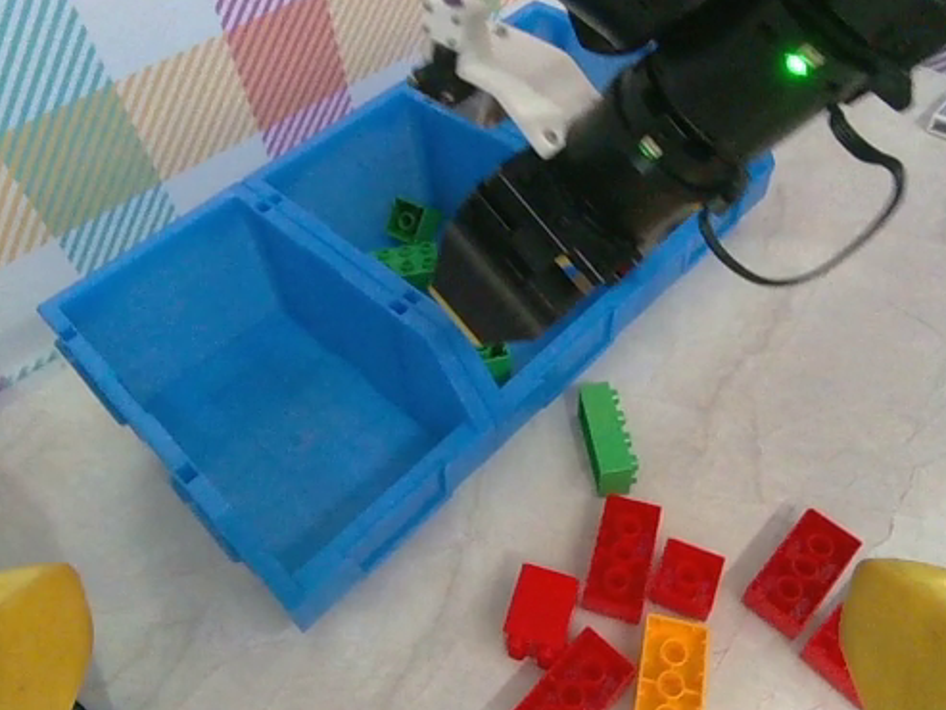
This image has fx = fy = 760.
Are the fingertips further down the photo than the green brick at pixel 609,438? Yes.
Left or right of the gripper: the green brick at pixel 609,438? Right, that's it.
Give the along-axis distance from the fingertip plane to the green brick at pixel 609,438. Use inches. 12.1 in ahead.
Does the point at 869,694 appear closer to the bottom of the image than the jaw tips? Yes.
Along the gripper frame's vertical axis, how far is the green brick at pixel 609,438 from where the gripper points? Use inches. Move the gripper 7.5 in down.
